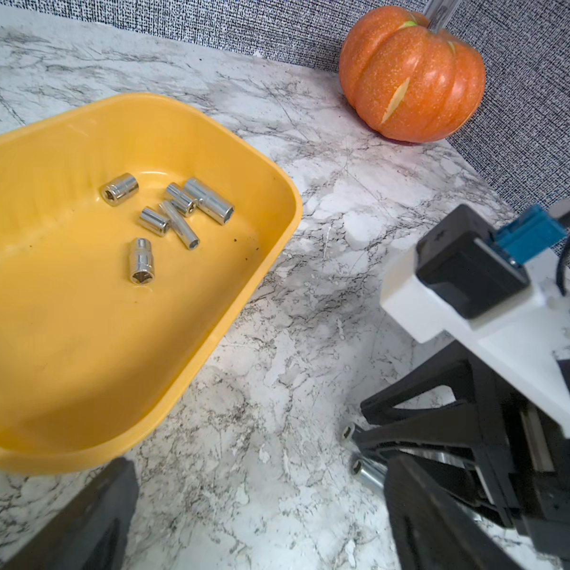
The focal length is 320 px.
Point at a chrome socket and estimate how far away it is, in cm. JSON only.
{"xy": [215, 206], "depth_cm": 26.7}
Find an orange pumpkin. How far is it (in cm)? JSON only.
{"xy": [412, 74], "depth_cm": 41.2}
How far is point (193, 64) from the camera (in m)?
0.41
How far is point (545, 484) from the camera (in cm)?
12.2
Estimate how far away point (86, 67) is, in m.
0.33
